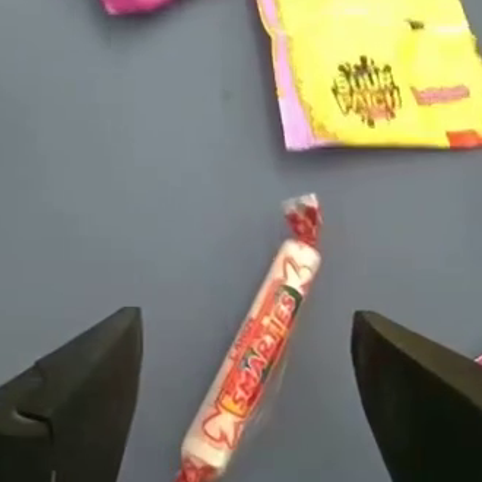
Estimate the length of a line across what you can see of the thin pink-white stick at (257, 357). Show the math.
Actual size ≈ 1.3 cm
Opposite edges: (231, 346), (279, 366)
Apparent size = sqrt((279 - 231)^2 + (366 - 346)^2) = 52 px
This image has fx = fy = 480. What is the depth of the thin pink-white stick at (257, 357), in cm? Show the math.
Depth = focal length * actual size / apparent size = 480 * 1.3 / 52 = 12.0 cm
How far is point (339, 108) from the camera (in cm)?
14.9
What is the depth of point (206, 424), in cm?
11.4
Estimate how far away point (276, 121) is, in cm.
15.6
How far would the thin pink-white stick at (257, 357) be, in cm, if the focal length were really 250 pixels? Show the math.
Depth = focal length * actual size / apparent size = 250 * 1.3 / 52 = 6.2 cm
